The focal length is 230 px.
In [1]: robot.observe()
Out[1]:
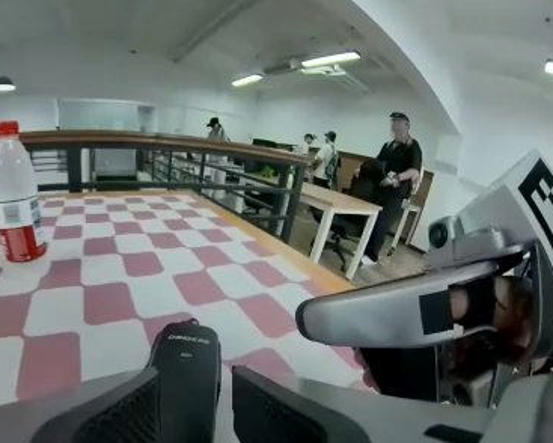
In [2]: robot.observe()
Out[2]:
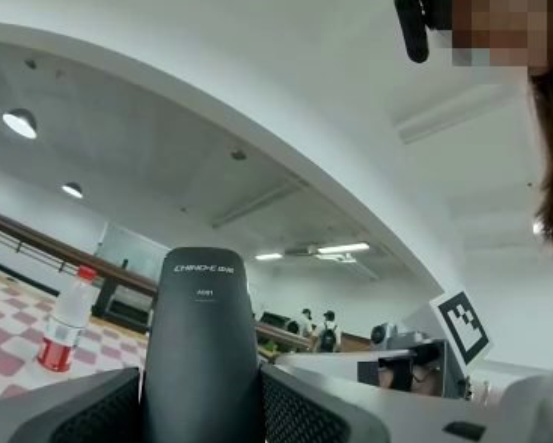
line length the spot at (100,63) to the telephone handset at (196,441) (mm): 1885
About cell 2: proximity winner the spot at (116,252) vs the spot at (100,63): spot at (100,63)
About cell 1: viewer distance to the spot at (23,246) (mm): 172
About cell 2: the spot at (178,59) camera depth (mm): 1277
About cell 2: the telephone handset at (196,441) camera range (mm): 68
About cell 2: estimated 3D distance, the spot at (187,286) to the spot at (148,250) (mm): 6214
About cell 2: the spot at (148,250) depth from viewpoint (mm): 5323
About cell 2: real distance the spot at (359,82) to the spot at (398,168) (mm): 979
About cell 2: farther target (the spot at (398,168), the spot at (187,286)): spot at (398,168)
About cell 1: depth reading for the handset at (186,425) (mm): 97
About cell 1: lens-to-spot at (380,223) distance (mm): 2623
